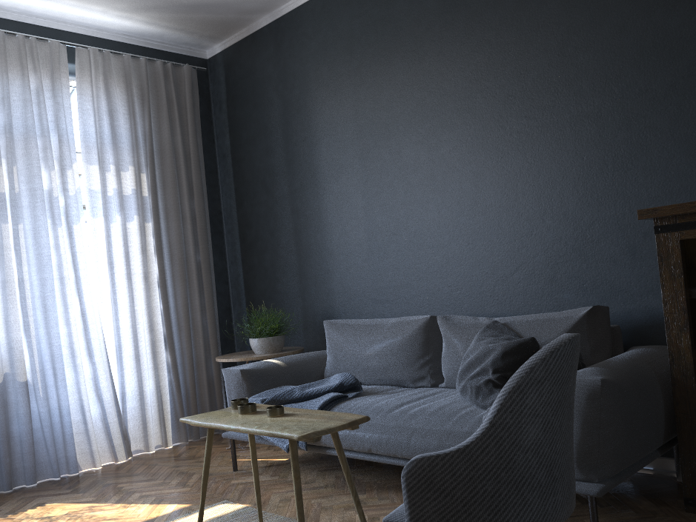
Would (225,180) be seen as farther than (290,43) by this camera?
Yes

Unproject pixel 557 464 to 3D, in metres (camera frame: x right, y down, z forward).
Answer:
(0.51, 0.50, 1.59)

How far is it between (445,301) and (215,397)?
2067 mm

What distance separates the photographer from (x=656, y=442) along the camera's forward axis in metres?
2.50

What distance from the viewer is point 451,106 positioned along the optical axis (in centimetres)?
369

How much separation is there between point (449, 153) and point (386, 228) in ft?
2.09

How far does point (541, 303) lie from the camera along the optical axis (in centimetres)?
334

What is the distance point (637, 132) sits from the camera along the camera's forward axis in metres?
2.97

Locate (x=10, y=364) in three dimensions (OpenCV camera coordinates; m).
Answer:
(-2.02, 0.62, 3.93)

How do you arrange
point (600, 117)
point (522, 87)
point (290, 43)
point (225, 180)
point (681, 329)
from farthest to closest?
point (225, 180)
point (290, 43)
point (522, 87)
point (600, 117)
point (681, 329)

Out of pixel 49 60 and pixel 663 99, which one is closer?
pixel 663 99

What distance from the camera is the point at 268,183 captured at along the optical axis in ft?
16.0

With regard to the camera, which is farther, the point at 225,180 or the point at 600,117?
the point at 225,180

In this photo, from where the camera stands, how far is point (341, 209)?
435 cm

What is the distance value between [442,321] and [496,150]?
953 millimetres

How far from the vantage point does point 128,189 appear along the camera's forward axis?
4.55m

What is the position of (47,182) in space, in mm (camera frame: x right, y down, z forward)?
(-1899, -497, 4179)

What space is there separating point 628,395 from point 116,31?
13.9 feet

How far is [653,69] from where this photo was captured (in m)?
2.91

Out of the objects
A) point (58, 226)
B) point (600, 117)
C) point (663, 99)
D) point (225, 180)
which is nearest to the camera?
point (663, 99)

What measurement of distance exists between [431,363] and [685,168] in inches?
60.1

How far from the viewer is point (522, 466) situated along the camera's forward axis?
152cm

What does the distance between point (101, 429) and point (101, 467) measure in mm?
243
